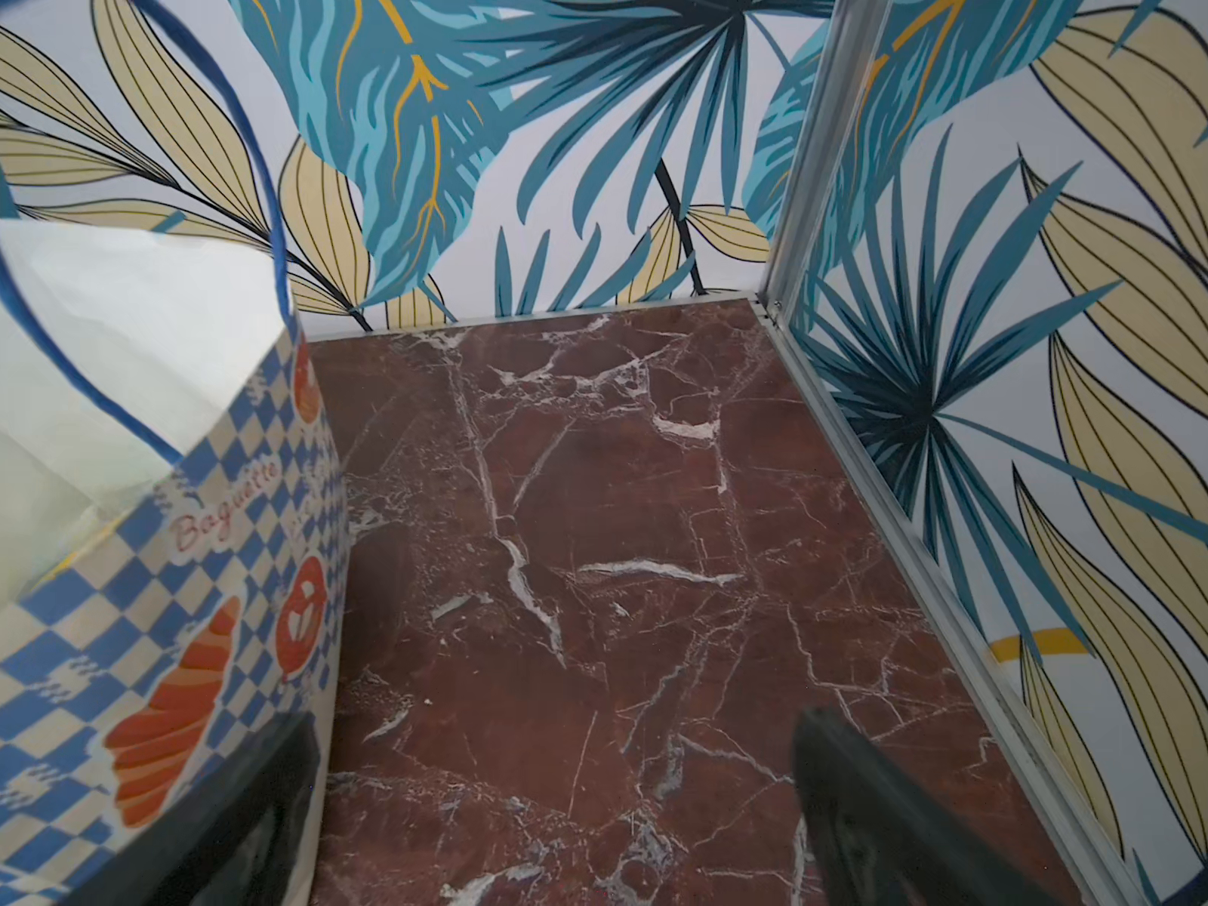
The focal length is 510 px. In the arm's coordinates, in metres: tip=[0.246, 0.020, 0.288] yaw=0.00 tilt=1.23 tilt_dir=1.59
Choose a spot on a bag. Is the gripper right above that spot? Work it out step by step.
Bag: pixel (42, 703)
Going straight down, the gripper lands at: (582, 892)
Offset right in the picture ≈ -0.141 m
Offset up in the picture ≈ 0.017 m
Picture right, in the arm's axes = (cos(yaw), sin(yaw)) = (cos(0.00), sin(0.00)) = (1.000, 0.000)
Picture up, in the arm's axes = (-sin(yaw), cos(yaw)) = (0.000, 1.000)
Move = offset right · picture right + offset up · picture up = -0.141 · (1.000, 0.000) + 0.017 · (0.000, 1.000) = (-0.141, 0.017) m
Target = tip + move = (0.246, 0.020) + (-0.141, 0.017) = (0.105, 0.037) m
Distance to move = √((-0.141)² + 0.017²) = 0.142 m
Lined up (within 0.02 m)? 0.142 ≥ 0.02, so no
